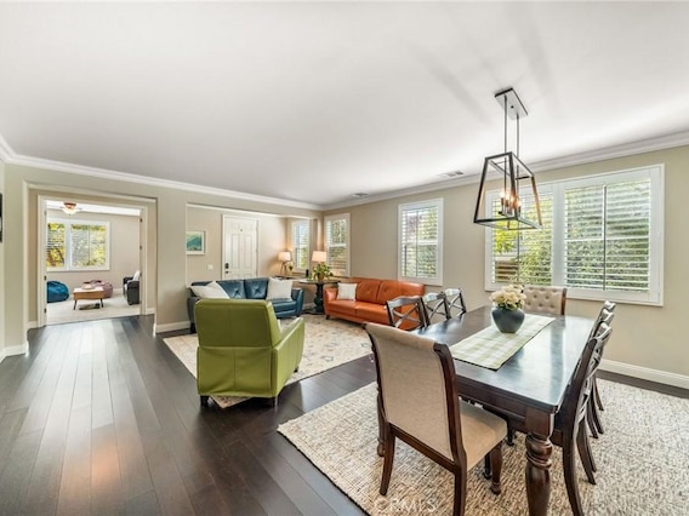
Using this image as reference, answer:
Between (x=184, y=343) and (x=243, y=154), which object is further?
(x=184, y=343)

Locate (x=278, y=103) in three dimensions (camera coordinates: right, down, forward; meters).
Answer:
(-0.53, -1.26, 2.38)

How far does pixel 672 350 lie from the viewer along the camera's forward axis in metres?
2.81

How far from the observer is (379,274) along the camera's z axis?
5865 millimetres

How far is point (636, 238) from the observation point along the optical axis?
2.98 meters

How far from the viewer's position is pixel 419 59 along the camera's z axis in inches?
70.4

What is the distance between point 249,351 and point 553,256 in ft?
12.2

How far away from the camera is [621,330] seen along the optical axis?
308cm

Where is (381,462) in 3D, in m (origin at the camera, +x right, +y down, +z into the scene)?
(0.25, 1.32, 1.85)

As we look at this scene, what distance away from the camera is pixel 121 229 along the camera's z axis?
30.3 ft

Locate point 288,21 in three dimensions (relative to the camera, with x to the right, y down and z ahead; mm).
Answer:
(-290, -1248, 1536)

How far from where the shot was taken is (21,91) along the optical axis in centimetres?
233

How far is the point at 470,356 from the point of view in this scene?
169 centimetres

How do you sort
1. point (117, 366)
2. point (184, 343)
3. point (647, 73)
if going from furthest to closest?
1. point (184, 343)
2. point (117, 366)
3. point (647, 73)

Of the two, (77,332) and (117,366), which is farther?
(77,332)

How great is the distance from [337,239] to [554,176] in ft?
14.5

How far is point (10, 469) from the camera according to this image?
189 centimetres

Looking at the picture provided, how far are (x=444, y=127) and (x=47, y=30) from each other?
9.24 ft

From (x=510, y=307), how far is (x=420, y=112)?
1.77m

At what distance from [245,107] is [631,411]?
419 centimetres

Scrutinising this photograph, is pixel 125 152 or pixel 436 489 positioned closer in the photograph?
pixel 436 489

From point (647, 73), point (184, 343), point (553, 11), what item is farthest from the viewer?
point (184, 343)

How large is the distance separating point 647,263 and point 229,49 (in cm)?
432
